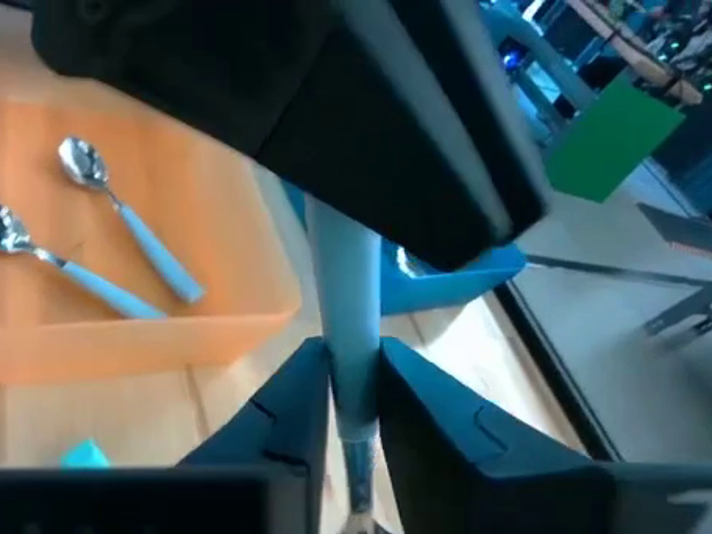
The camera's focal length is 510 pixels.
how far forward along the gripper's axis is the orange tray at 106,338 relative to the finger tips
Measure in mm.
approx. 131 millimeters
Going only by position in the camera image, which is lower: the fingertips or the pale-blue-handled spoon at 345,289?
the fingertips
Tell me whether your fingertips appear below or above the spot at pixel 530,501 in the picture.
above
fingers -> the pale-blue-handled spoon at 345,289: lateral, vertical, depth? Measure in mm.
left by 5 millimeters / up by 21 millimeters / back by 7 millimeters
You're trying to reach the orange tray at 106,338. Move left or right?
left
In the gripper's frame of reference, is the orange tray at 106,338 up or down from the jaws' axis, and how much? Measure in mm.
down by 60 millimeters
